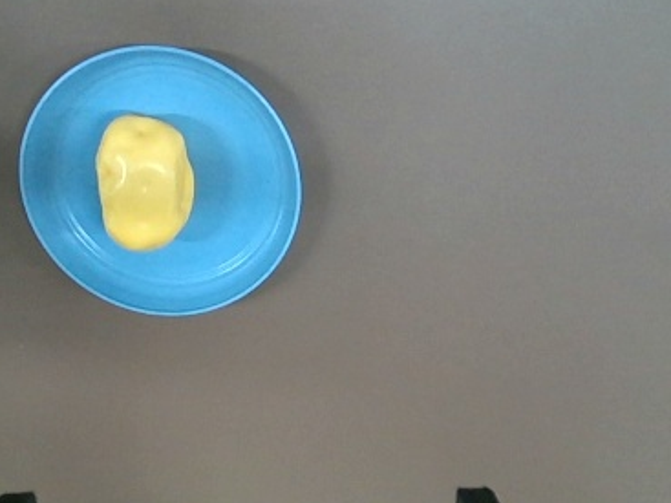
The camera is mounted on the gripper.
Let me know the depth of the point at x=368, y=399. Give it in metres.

0.594 metres or so.

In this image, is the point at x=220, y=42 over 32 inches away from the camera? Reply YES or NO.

NO

